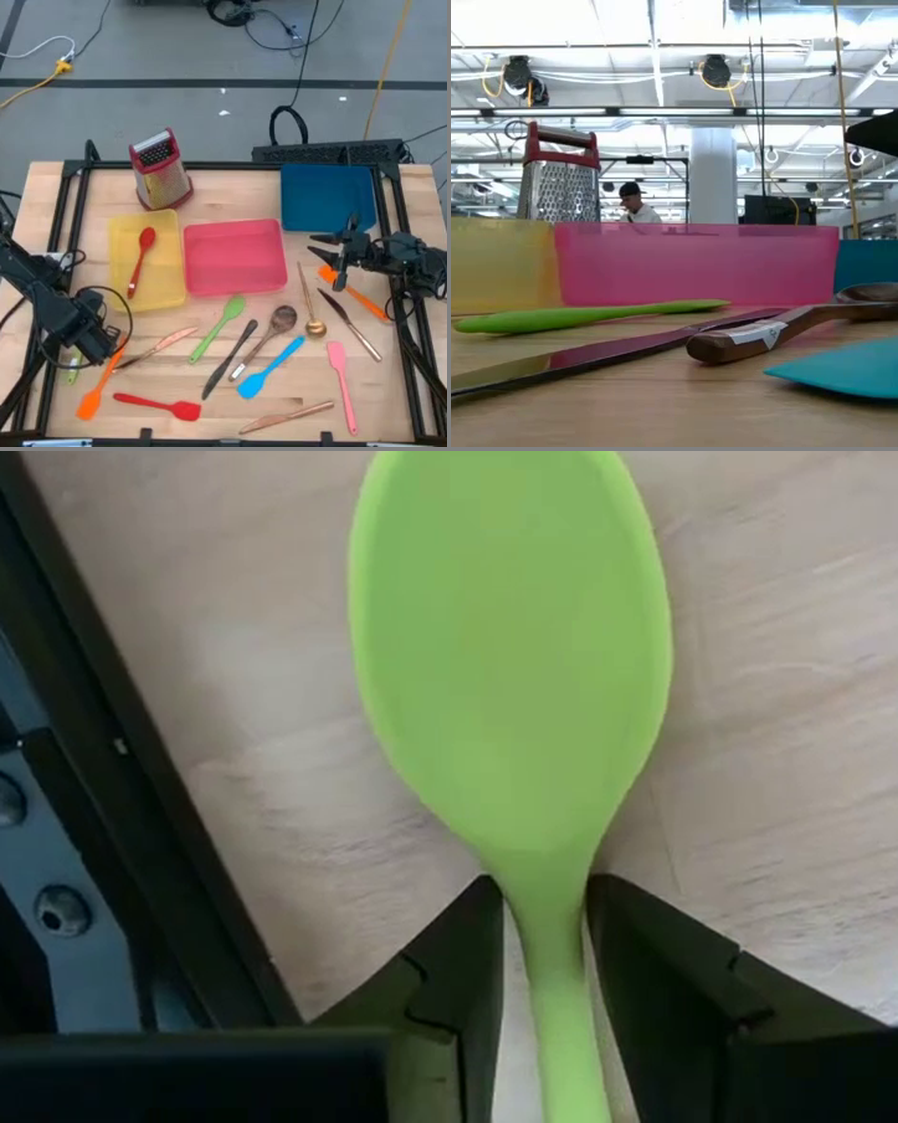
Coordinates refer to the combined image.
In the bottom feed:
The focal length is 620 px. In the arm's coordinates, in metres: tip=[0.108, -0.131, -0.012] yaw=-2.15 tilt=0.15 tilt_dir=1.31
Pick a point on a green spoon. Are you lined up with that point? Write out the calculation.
Green spoon: at (511, 685)
Spot straight below the gripper: (542, 894)
Offset right in the image: about -0.006 m
Offset up in the image: about 0.039 m
Image right, in the arm's axes = (cos(yaw), sin(yaw)) = (cos(-2.15), sin(-2.15)) = (-0.547, -0.837)
Image up, in the arm's axes = (-sin(yaw), cos(yaw)) = (0.837, -0.547)
Move = offset right * image right + offset up * image up = -0.006 * (-0.547, -0.837) + 0.039 * (0.837, -0.547) = (0.036, -0.016) m
New position = tip + move = (0.108, -0.131) + (0.036, -0.016) = (0.144, -0.147) m
Distance to move = sqrt(0.036^2 + (-0.016)^2) = 0.039 m
Lined up (within 0.02 m)? 0.039 >= 0.02, so no
